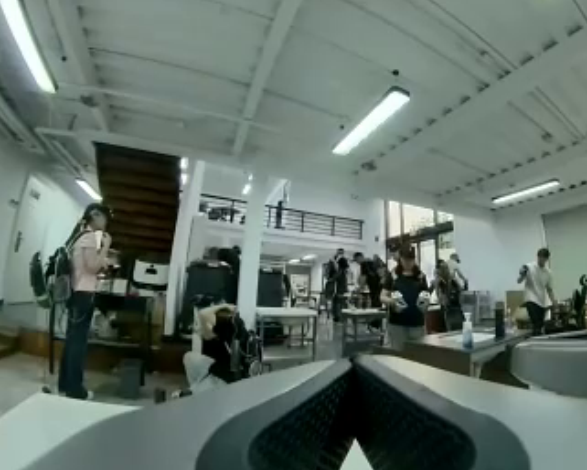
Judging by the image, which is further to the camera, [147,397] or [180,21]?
[147,397]

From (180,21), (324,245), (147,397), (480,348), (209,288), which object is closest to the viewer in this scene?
(480,348)

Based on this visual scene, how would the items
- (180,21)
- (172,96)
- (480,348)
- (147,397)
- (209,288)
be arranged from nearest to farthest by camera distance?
(480,348) → (180,21) → (147,397) → (172,96) → (209,288)

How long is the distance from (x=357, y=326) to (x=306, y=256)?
1858 millimetres

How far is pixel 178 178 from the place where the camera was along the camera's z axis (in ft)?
13.636

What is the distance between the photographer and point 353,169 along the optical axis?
13.484ft

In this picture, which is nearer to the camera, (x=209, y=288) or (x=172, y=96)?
(x=172, y=96)

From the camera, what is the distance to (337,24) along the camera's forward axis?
1642 mm

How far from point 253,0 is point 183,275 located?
11.367ft

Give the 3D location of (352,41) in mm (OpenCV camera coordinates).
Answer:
(391, -1490, 1770)

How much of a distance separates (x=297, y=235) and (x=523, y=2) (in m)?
4.425

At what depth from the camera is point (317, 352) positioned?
3745 millimetres

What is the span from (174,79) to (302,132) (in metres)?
1.541

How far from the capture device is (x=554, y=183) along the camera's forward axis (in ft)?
9.245

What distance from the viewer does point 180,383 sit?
269.4cm

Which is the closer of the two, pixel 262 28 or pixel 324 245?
pixel 262 28

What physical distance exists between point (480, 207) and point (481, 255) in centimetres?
108.5

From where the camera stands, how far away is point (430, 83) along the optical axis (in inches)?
80.08

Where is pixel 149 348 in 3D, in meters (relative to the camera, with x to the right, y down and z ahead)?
(-1.632, 1.253, 2.908)

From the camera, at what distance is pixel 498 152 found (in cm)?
291.2

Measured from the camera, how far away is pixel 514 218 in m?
4.318

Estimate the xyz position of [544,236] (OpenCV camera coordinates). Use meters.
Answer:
(4.725, 0.122, 3.863)

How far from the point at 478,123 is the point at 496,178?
1.689 m
